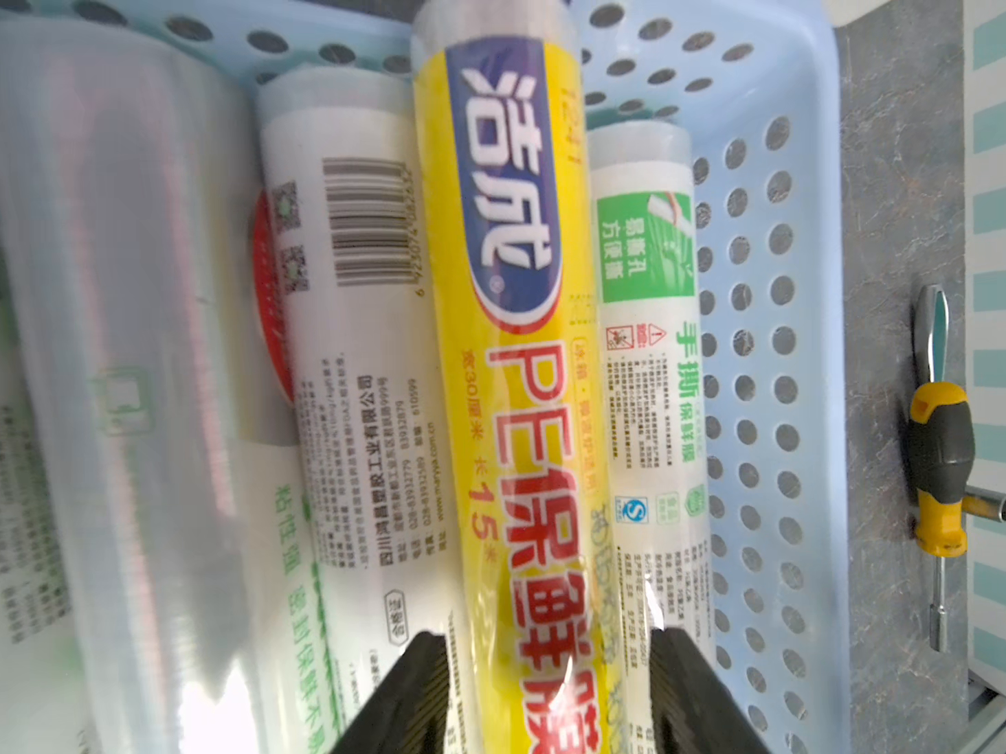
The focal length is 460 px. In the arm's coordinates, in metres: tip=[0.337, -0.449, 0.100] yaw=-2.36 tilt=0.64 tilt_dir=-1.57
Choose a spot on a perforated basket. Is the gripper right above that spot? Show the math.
Perforated basket: pixel (730, 66)
Spot straight below the gripper: (521, 640)
Gap right in the picture ~ 0.065 m
Gap up in the picture ~ 0.136 m
Picture right, in the arm's axes = (cos(yaw), sin(yaw)) = (cos(-2.36), sin(-2.36)) = (-0.710, -0.704)
Picture up, in the arm's axes = (-sin(yaw), cos(yaw)) = (0.704, -0.710)
Move = gap right * picture right + gap up * picture up = 0.065 * (-0.710, -0.704) + 0.136 * (0.704, -0.710) = (0.050, -0.142) m
New position = tip + move = (0.337, -0.449) + (0.050, -0.142) = (0.387, -0.591) m
Distance to move = sqrt(0.050**2 + (-0.142)**2) = 0.151 m
Lined up (within 0.02 m)? 0.151 >= 0.02, so no
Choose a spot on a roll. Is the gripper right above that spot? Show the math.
Roll: pixel (111, 124)
Spot straight below the gripper: (521, 640)
Gap right in the picture ~ -0.075 m
Gap up in the picture ~ 0.103 m
Picture right, in the arm's axes = (cos(yaw), sin(yaw)) = (cos(-2.36), sin(-2.36)) = (-0.710, -0.704)
Picture up, in the arm's axes = (-sin(yaw), cos(yaw)) = (0.704, -0.710)
Move = gap right * picture right + gap up * picture up = -0.075 * (-0.710, -0.704) + 0.103 * (0.704, -0.710) = (0.126, -0.020) m
New position = tip + move = (0.337, -0.449) + (0.126, -0.020) = (0.463, -0.469) m
Distance to move = sqrt(0.126**2 + (-0.020)**2) = 0.128 m
Lined up (within 0.02 m)? 0.128 >= 0.02, so no
